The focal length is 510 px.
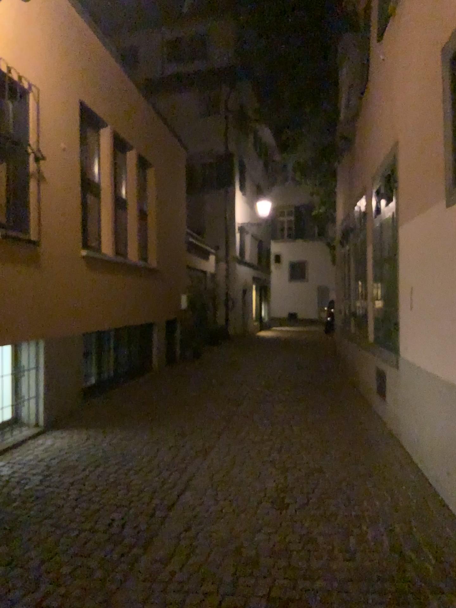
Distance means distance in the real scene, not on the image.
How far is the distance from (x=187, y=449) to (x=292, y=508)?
1.62 meters

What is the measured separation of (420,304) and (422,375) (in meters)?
0.61

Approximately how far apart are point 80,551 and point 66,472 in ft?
4.23

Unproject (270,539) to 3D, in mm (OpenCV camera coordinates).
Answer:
(271, 1498, 3166)

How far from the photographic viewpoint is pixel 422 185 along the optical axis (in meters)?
4.19

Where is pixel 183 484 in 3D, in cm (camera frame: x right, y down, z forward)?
(-35, 150, 409)

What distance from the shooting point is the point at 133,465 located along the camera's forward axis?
4.51m

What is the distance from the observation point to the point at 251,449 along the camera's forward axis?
16.2 feet

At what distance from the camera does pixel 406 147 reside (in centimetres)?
436

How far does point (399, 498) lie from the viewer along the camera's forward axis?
369 cm

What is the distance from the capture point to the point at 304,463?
4.49 metres

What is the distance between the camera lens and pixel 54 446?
4902 millimetres

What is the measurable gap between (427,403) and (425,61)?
271cm

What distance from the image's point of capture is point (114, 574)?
9.30 ft

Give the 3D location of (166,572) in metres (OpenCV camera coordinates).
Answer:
(-0.34, 1.53, 2.84)

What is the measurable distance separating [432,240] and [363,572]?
2550mm

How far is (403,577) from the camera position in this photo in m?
2.70
